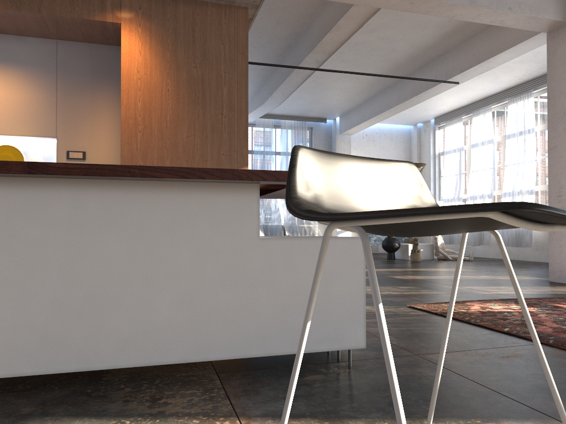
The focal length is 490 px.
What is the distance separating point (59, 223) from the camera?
6.63 feet

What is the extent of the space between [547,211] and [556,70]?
7072 mm

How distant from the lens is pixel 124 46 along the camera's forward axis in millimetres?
4092

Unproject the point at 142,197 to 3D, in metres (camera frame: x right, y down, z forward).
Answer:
(-0.70, -0.11, 2.12)

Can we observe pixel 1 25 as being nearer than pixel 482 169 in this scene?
Yes

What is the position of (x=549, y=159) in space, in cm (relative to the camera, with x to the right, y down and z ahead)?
(331, -86, 660)

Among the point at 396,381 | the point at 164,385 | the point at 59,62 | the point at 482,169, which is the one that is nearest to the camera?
the point at 396,381

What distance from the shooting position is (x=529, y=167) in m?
10.7

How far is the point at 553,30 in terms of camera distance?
6511mm

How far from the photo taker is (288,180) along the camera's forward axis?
73 centimetres

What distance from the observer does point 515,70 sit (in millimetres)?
10012

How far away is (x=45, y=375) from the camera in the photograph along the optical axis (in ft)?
7.69

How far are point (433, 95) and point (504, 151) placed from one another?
2980mm

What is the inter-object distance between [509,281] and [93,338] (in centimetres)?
581

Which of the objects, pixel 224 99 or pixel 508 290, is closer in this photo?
pixel 224 99

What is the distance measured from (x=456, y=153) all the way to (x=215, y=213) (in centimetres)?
1221

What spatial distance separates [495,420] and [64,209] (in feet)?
6.14

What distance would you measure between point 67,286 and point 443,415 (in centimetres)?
158

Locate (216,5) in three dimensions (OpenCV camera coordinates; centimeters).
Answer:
(-78, -192, 433)

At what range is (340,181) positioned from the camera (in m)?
0.83

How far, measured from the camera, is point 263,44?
8.62 meters

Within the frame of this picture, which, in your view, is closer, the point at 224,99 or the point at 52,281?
the point at 52,281

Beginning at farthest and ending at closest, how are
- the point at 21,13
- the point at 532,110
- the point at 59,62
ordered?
the point at 532,110 → the point at 59,62 → the point at 21,13
